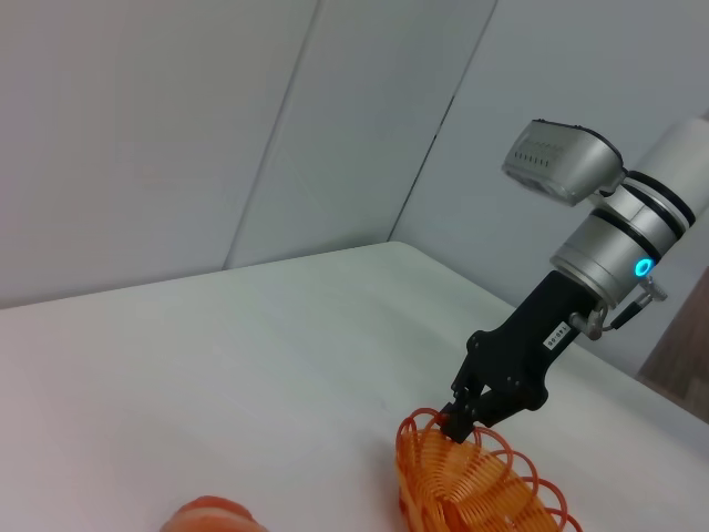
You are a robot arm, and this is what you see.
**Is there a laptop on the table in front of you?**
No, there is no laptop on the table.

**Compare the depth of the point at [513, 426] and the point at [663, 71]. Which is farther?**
the point at [663, 71]

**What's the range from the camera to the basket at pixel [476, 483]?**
46.5 centimeters

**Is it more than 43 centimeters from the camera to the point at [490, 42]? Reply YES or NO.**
YES

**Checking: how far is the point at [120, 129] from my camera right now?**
48.3 centimeters

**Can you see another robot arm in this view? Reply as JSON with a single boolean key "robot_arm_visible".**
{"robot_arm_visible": true}

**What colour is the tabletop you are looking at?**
The tabletop is white.

